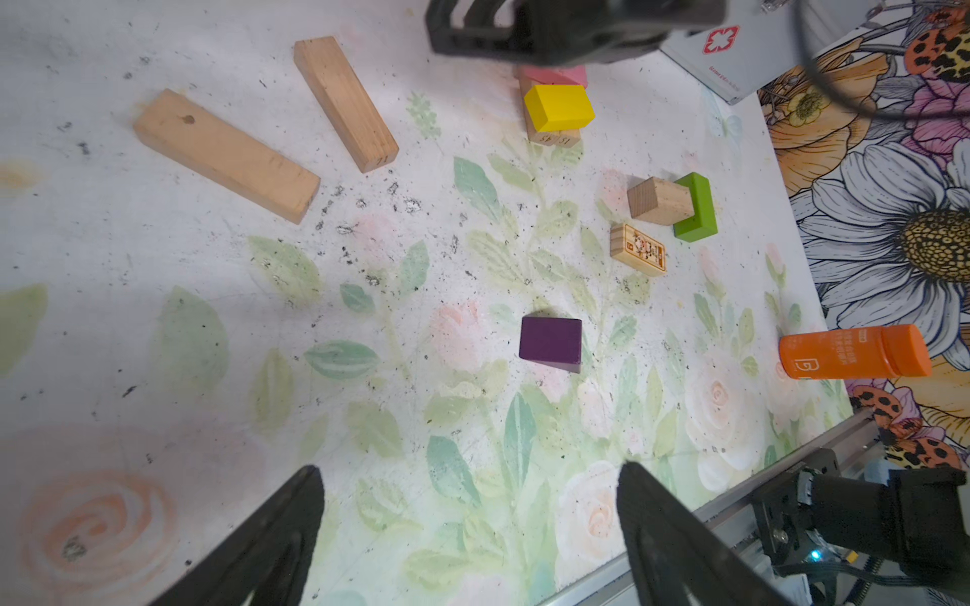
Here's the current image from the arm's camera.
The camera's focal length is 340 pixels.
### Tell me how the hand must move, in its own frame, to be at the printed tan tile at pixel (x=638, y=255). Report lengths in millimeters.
The gripper should go 154 millimeters right, 23 millimeters down and 228 millimeters forward.

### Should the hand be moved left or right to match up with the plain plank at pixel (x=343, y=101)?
That's left.

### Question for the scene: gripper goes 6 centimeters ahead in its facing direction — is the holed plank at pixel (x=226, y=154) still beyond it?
yes

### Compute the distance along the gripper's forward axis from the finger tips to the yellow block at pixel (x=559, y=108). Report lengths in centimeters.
Approx. 24.8 centimeters.

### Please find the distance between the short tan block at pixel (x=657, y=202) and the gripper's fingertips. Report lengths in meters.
0.312 meters from the fingertips.

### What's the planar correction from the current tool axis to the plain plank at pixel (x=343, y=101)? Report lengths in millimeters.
Aligning the claw with the plain plank at pixel (x=343, y=101) in gripper coordinates takes 74 millimeters left and 91 millimeters up.

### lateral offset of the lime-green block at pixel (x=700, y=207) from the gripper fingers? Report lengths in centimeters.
From here, 24.2 centimeters right.

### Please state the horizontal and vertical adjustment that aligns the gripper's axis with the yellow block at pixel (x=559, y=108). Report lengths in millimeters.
Aligning the claw with the yellow block at pixel (x=559, y=108) in the tool frame takes 74 millimeters right and 88 millimeters up.

